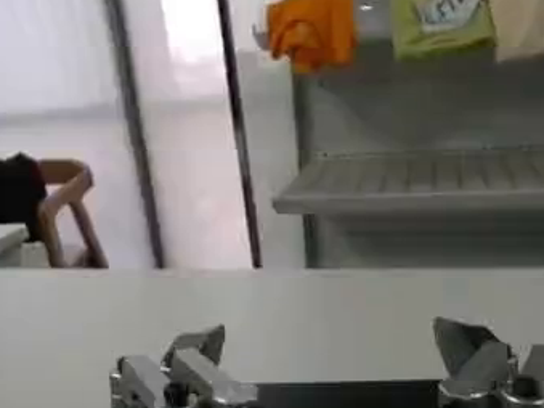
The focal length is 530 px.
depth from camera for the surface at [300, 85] 151.4 centimeters.
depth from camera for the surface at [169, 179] 201.5 centimeters.
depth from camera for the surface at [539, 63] 130.6 centimeters.
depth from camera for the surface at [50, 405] 45.5 centimeters.
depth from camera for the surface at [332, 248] 158.5 centimeters.
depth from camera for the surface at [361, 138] 150.4 centimeters.
